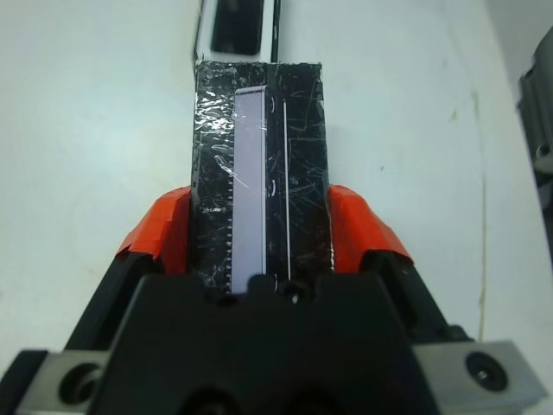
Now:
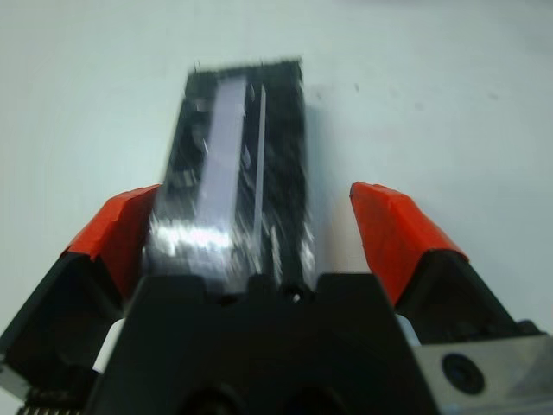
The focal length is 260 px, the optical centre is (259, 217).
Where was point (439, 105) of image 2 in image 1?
[357, 27]
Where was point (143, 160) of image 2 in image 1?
[163, 19]
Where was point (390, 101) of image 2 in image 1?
[331, 19]
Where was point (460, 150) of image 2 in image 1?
[364, 51]
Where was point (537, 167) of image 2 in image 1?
[403, 66]
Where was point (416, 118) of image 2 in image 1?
[343, 31]
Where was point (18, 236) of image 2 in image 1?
[53, 52]
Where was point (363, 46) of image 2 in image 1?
out of view
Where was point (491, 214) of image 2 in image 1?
[375, 83]
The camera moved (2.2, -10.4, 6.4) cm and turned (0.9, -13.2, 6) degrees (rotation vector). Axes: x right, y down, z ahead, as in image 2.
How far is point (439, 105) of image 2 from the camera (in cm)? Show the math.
In image 1: (357, 27)
Lens distortion: small
Without the rotation = (357, 27) rotated by (-0.9, 13.2, -6) degrees = (408, -1)
Parallax in y = -1 - 105 = -106 px
Pixels from centre = -1 - 217 = -218 px
Depth = (focal length * move down - pixels from centre * move ahead) / parallax = (260 * (-10.4) - (-218) * 6.4) / (-106) = (-2704 - (-1395.2)) / (-106) = -1308.8 / (-106) = 12.3 cm
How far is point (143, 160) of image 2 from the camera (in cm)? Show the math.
In image 1: (163, 19)
Lens distortion: small
Without the rotation = (163, 19) rotated by (-0.9, 13.2, -6) degrees = (209, 45)
Parallax in y = 45 - 160 = -115 px
Pixels from centre = 45 - 217 = -172 px
Depth = (focal length * move down - pixels from centre * move ahead) / parallax = (260 * (-10.4) - (-172) * 6.4) / (-115) = (-2704 - (-1100.8)) / (-115) = -1603.2 / (-115) = 13.9 cm
